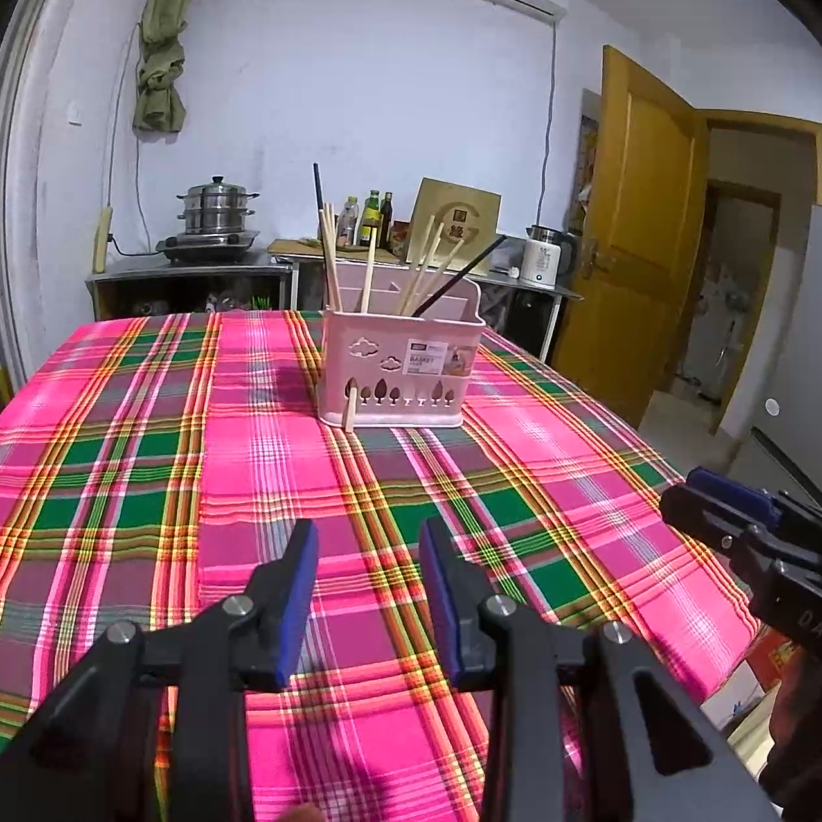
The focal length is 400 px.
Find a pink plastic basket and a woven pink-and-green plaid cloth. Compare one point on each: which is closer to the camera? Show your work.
Pink plastic basket: pixel (409, 367), depth ≈ 35.6 cm
Woven pink-and-green plaid cloth: pixel (163, 454), depth ≈ 30.0 cm
Depths: 30.0 < 35.6
Answer: woven pink-and-green plaid cloth
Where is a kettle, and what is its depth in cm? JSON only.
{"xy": [552, 252], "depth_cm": 124.6}
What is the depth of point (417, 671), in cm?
17.8
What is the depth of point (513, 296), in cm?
161.6
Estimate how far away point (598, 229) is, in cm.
127.4
